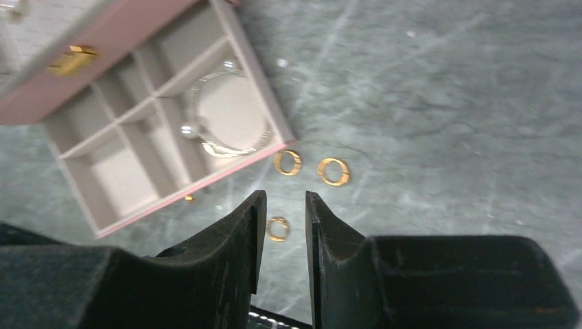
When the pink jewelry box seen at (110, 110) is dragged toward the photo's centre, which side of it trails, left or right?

left

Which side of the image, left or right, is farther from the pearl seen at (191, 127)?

right

